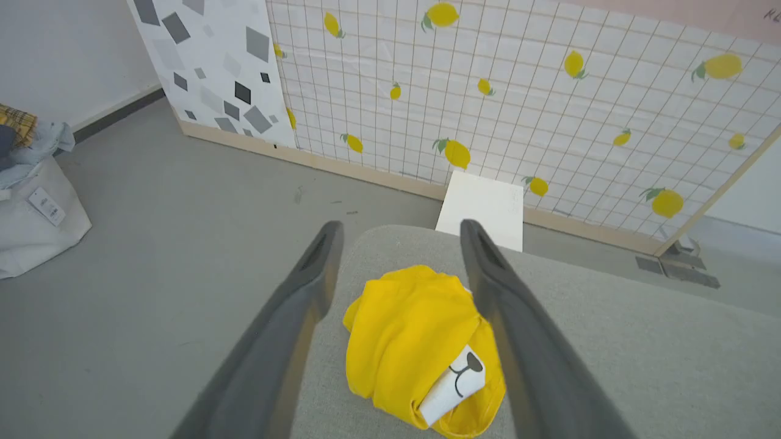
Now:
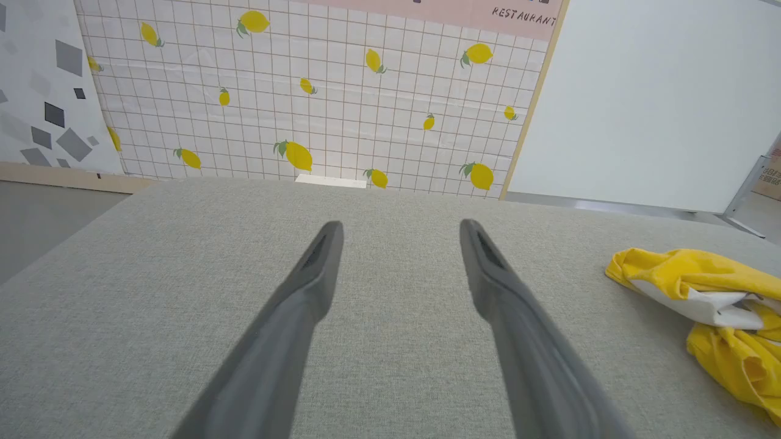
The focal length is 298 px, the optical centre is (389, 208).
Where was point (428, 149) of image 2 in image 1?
[610, 166]
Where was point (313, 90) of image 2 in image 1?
[491, 92]
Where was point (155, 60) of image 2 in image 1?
[335, 51]
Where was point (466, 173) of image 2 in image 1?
[648, 197]
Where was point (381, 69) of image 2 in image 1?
[580, 75]
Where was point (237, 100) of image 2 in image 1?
[407, 95]
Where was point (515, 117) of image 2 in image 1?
[742, 146]
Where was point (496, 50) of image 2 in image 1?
[751, 64]
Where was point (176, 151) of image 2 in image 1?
[342, 135]
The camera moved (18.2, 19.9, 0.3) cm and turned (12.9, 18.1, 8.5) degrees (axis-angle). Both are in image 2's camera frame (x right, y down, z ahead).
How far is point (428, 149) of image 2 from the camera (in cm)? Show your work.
In image 1: (610, 166)
Lens distortion: small
Corrected for the turn = (610, 166) rotated by (-12.9, -18.1, -8.5) degrees = (484, 214)
Parallax in y = 214 − 149 = 65 px
Pixels from centre = 214 − 208 = 6 px
Depth = (focal length × move down − pixels from centre × move ahead) ÷ parallax = (298 × 19.9 − 6 × 0.3) ÷ 65 = (5930.2 − 1.8) ÷ 65 = 5928.4 ÷ 65 = 91.2 cm
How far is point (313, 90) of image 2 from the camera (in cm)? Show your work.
In image 1: (491, 92)
Lens distortion: small
Corrected for the turn = (491, 92) rotated by (-12.9, -18.1, -8.5) degrees = (379, 162)
Parallax in y = 162 − 90 = 72 px
Pixels from centre = 162 − 208 = -46 px
Depth = (focal length × move down − pixels from centre × move ahead) ÷ parallax = (298 × 19.9 − (-46) × 0.3) ÷ 72 = (5930.2 − (-13.8)) ÷ 72 = 5944 ÷ 72 = 82.6 cm
